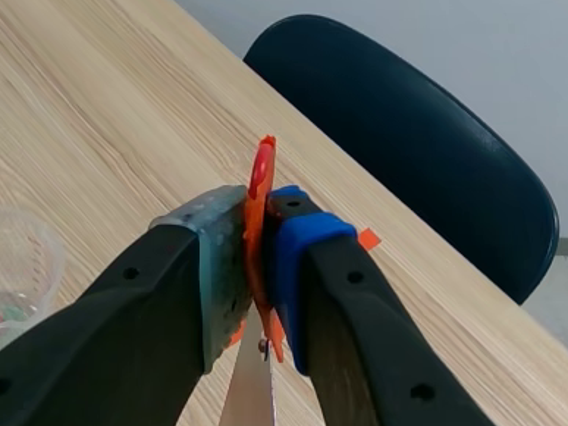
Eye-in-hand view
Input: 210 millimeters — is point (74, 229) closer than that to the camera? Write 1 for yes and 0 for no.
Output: 0
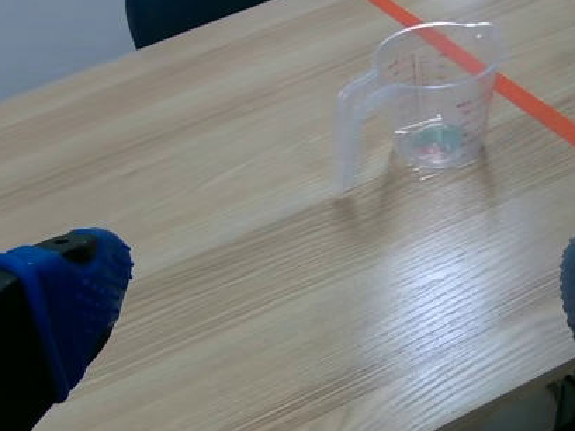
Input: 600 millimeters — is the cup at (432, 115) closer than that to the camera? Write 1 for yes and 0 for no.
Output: 1
